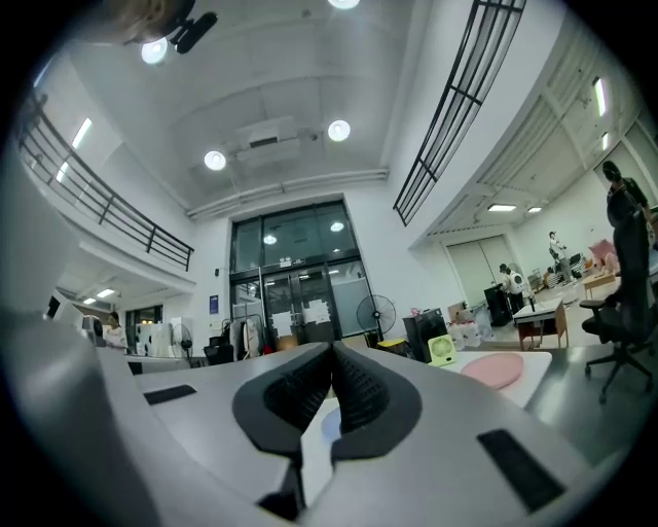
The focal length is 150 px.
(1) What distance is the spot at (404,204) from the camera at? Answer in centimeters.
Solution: 400 cm.
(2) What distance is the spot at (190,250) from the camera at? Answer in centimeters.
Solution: 398 cm.
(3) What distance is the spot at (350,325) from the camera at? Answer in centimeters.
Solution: 376 cm.
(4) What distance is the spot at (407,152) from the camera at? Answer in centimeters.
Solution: 324 cm.
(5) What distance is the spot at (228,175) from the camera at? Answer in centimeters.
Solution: 399 cm.
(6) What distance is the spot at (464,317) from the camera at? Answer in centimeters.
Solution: 312 cm.
